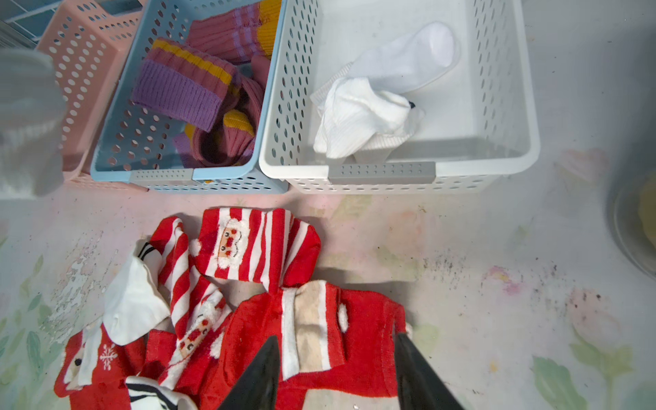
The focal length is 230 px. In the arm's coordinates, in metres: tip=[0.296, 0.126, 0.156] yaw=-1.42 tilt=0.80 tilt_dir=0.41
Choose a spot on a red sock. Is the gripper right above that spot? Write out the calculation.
Red sock: at (354, 330)
Where the gripper would land: (367, 313)
Error right in the image ≈ -0.013 m
Error up in the image ≈ -0.015 m
Image right, in the arm's axes = (cos(yaw), sin(yaw)) = (cos(-1.42), sin(-1.42)) = (0.150, -0.989)
Image up, in the arm's axes = (-sin(yaw), cos(yaw)) = (0.989, 0.150)
Move = error right × image right + error up × image up = -0.013 × (0.150, -0.989) + (-0.015) × (0.989, 0.150) = (-0.017, 0.011) m
New position = tip + move = (0.296, 0.126) + (-0.017, 0.011) = (0.279, 0.137) m
Length of the move = √((-0.017)² + 0.011²) = 0.02025 m
Lined up (within 0.02 m)? 0.02025 ≥ 0.02, so no
